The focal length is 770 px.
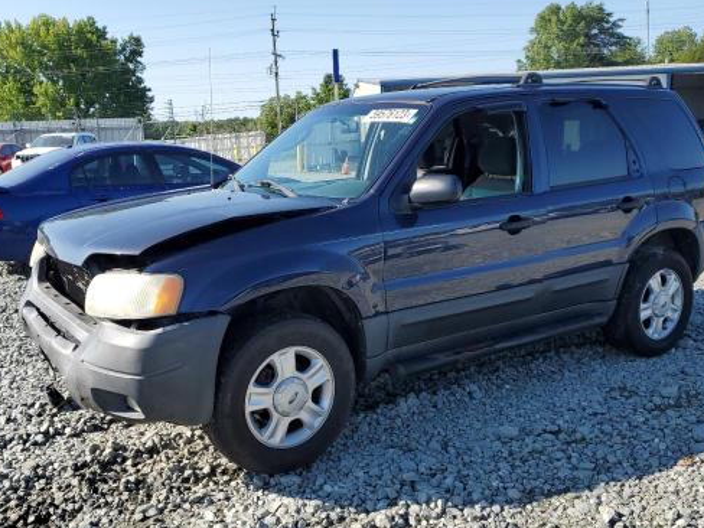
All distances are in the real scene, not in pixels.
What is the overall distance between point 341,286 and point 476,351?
1.07 metres

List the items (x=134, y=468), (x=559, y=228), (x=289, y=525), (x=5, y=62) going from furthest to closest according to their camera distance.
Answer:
(x=5, y=62)
(x=559, y=228)
(x=134, y=468)
(x=289, y=525)

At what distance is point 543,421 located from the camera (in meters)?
4.40

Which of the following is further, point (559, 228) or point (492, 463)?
point (559, 228)

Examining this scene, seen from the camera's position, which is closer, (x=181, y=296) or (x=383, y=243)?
(x=181, y=296)

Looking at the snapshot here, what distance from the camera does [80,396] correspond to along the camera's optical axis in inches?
142

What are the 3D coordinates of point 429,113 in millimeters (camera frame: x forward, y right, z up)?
(4468, 447, 871)

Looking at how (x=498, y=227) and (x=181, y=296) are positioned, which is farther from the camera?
(x=498, y=227)

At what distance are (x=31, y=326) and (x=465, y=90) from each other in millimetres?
2930

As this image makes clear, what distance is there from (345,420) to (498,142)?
210 cm

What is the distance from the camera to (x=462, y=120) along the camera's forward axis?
15.6ft

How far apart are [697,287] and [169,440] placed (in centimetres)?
578

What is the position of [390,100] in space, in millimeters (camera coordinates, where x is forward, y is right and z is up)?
(4851, 240, 1027)

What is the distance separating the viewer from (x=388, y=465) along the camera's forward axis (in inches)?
154

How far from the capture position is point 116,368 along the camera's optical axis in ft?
11.1

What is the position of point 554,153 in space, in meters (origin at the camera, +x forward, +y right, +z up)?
(4.92, 1.29, 0.70)

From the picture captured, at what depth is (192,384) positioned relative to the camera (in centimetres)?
342

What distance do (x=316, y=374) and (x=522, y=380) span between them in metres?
1.83

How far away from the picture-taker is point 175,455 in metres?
4.05

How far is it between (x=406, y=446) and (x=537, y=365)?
1602mm

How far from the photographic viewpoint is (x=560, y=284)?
4.88 meters

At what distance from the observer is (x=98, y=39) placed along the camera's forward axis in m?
78.8

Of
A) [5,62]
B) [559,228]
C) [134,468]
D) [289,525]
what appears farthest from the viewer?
[5,62]
